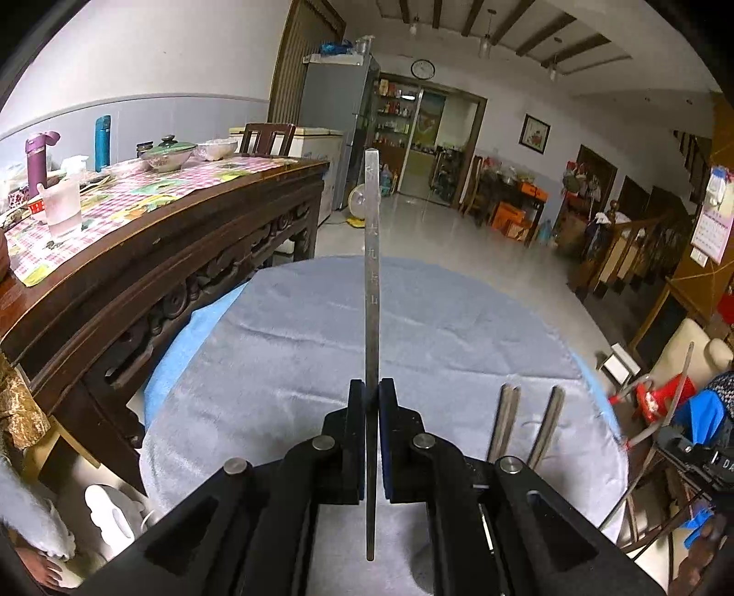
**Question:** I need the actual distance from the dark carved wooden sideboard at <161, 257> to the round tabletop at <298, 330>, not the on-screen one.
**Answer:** 10.1 inches

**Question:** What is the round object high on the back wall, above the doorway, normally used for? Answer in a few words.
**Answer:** Telling the time

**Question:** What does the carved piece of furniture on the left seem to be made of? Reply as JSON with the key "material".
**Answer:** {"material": "wood"}

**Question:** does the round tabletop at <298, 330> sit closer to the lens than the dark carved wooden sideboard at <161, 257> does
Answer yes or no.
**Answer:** no

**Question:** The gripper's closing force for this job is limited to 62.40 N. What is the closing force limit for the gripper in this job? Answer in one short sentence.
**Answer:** The closing force limit is 62.40 N.

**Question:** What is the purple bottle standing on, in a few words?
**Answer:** The dark carved wooden table

